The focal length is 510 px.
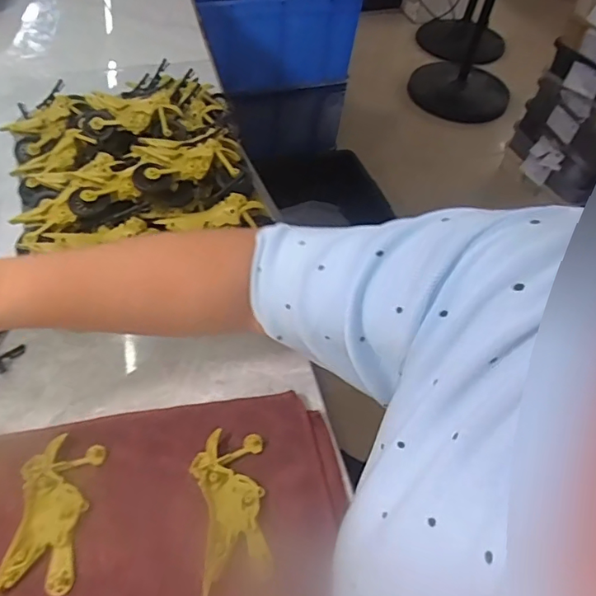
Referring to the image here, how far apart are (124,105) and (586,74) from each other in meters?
1.479

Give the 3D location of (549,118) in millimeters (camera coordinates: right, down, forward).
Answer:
(829, -604, 1725)

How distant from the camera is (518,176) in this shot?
74.42 inches

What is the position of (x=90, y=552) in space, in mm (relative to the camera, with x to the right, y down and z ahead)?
(-146, 175, 364)

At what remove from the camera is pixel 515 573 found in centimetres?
22.1

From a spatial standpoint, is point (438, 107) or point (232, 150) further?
point (438, 107)

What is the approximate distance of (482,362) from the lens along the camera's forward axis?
0.888 ft

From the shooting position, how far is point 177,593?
355mm

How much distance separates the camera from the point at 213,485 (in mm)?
393

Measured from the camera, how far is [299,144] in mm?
1559

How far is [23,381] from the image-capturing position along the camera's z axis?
440 millimetres

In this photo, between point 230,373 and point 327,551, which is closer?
point 327,551

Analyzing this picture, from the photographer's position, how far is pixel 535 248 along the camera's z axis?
266 millimetres

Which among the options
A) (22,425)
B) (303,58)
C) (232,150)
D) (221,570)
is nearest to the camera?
(221,570)

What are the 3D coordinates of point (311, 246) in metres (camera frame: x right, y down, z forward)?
(0.009, -0.039, 0.374)

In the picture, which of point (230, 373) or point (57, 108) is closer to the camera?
point (230, 373)

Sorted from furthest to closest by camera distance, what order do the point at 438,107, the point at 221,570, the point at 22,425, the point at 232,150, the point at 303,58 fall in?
1. the point at 438,107
2. the point at 303,58
3. the point at 232,150
4. the point at 22,425
5. the point at 221,570

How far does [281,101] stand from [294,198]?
35.4 cm

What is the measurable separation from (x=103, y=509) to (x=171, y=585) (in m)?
0.072

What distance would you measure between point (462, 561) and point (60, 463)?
0.943 feet

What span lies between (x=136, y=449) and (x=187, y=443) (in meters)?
0.040

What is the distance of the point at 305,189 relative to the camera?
168.0 cm

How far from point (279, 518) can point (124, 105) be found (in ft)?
1.482
